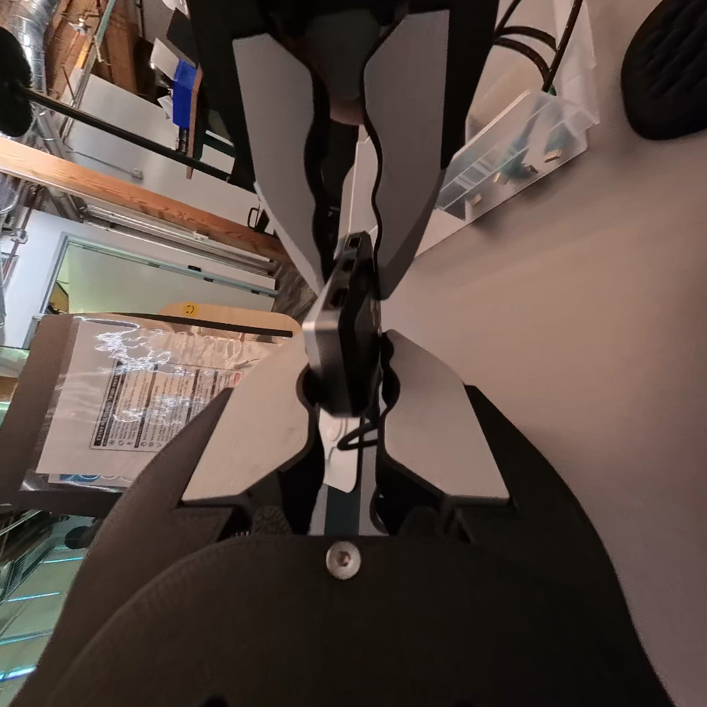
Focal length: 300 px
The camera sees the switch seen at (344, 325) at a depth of 8.8 centimetres.
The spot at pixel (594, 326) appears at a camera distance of 24.5 centimetres.
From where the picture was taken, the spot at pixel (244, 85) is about 10.2 centimetres away.
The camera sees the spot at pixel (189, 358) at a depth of 45.1 centimetres.
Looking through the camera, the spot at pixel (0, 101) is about 129.3 centimetres away.
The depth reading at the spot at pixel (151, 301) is 391.8 centimetres.
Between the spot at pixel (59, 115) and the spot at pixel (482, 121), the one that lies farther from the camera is the spot at pixel (59, 115).
